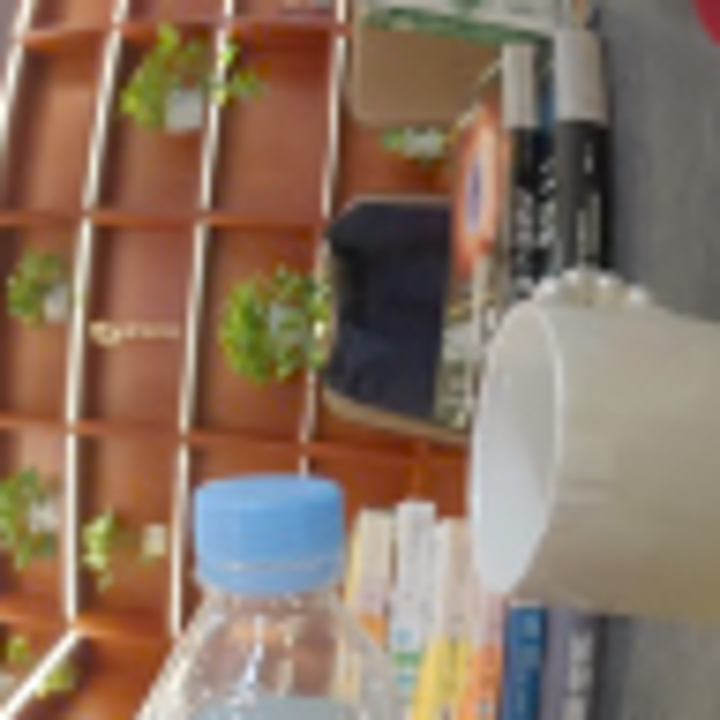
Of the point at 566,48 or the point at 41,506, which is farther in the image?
the point at 41,506

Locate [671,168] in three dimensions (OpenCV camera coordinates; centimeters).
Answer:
(13.4, -8.6, 25.0)

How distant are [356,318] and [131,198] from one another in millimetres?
1757

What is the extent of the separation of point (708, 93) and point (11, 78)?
2791 millimetres

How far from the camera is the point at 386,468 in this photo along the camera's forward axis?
7.969 ft

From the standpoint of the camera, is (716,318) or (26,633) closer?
(716,318)

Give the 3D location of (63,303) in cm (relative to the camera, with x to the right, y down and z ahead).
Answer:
(-108.7, -23.9, 226.6)

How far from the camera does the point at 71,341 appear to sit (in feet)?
7.514

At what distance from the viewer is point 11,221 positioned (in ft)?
7.478

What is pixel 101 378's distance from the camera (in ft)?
7.869

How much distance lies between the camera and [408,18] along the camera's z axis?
1.303ft

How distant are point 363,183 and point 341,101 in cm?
35.9

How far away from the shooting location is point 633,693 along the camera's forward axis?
0.218 metres

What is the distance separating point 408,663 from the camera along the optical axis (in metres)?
0.312

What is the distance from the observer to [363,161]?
249.0 cm

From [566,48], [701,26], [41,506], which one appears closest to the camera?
[701,26]

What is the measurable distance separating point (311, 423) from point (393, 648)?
6.910ft

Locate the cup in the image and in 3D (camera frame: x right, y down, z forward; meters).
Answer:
(671,446), at (0.070, 0.016, 0.134)
